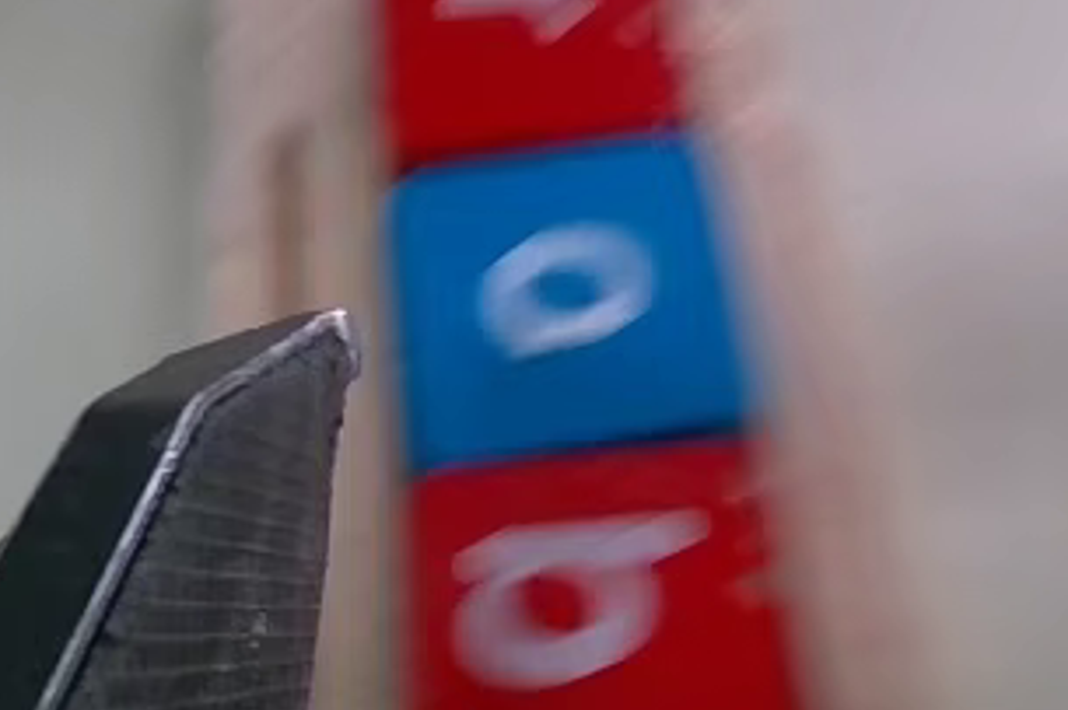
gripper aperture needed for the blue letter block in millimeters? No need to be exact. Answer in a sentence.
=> In reality, the blue letter block is 31 mm wide.
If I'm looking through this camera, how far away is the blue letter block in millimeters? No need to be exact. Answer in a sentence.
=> In camera coordinates, the blue letter block has a depth of 133 mm.
